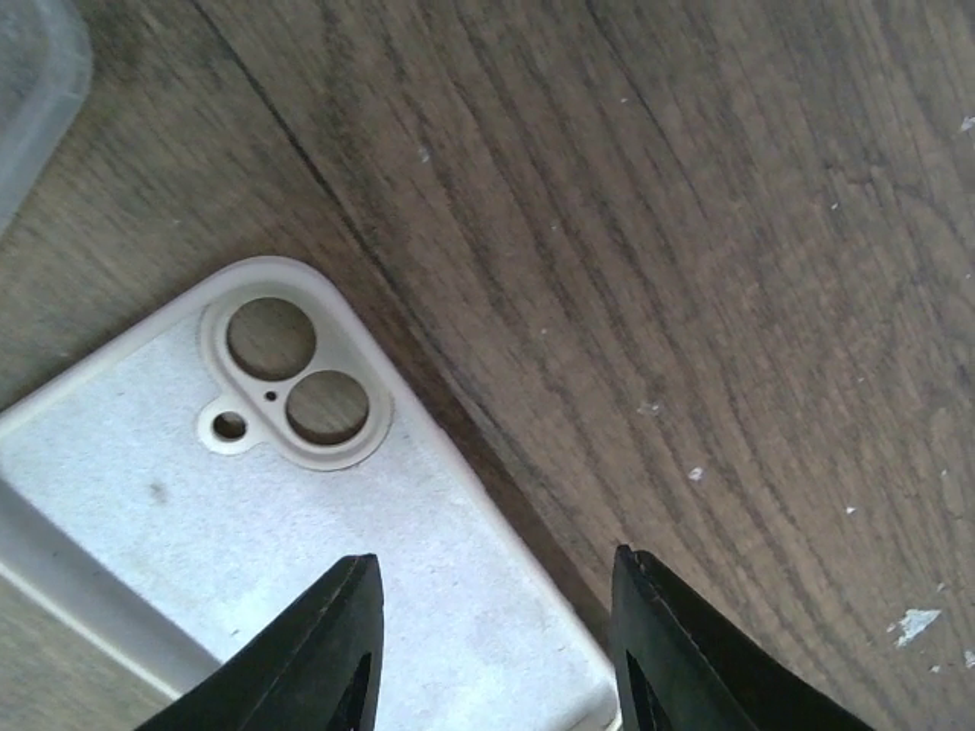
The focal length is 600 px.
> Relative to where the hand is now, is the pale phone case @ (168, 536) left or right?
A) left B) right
A)
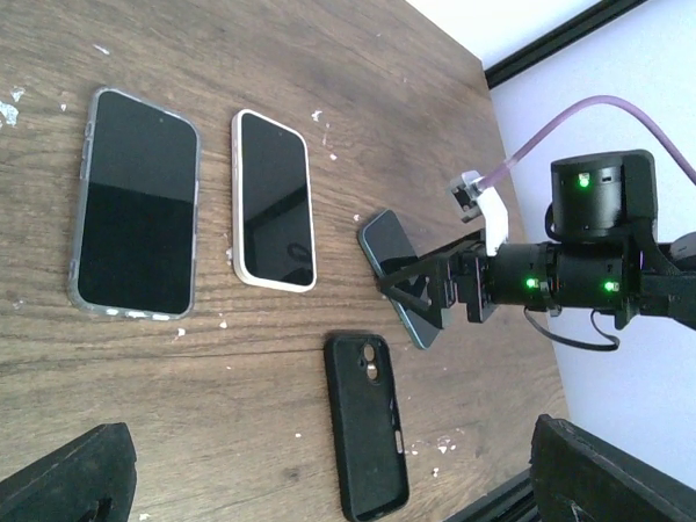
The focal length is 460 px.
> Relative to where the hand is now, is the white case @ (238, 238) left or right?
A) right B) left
B)
